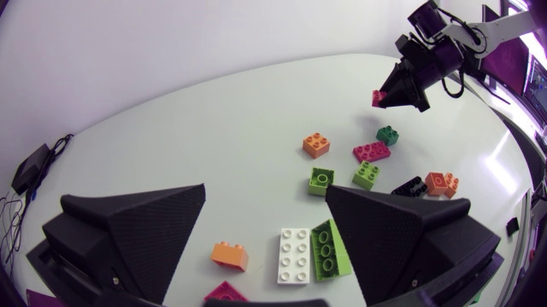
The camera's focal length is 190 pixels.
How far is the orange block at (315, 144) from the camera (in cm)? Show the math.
True size ~ 3.5 cm
Opposite edges: (307, 137), (324, 152)
Size in pixels = sqrt((324 - 307)**2 + (152 - 137)**2) = 23 px
Distance from the camera = focal length * true size / size in pixels = 190 * 3.5 / 23 = 28.9 cm
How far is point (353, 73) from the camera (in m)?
0.549
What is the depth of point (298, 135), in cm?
34.1
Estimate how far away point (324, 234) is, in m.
0.185
